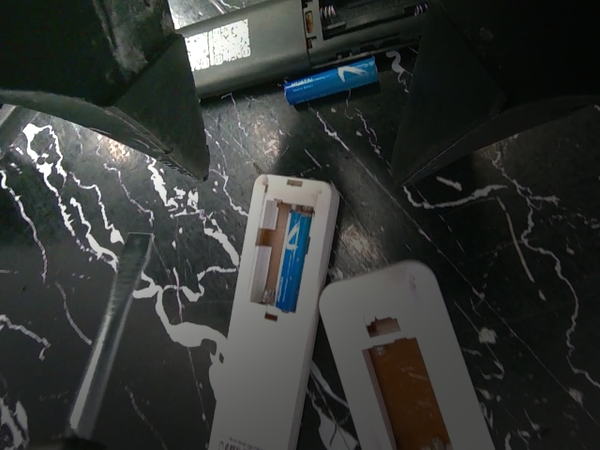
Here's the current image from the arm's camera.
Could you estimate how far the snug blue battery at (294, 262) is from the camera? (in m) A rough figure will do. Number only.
0.16

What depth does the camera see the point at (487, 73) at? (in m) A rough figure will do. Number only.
0.08

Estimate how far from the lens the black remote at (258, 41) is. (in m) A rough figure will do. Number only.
0.17

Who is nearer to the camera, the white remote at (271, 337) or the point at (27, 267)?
white remote at (271, 337)

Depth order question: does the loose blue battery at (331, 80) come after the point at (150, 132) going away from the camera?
Yes

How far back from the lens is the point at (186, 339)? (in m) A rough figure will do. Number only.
0.19

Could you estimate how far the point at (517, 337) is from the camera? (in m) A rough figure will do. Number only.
0.14

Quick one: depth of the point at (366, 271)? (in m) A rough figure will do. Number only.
0.16

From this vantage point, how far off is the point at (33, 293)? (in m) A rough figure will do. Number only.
0.22

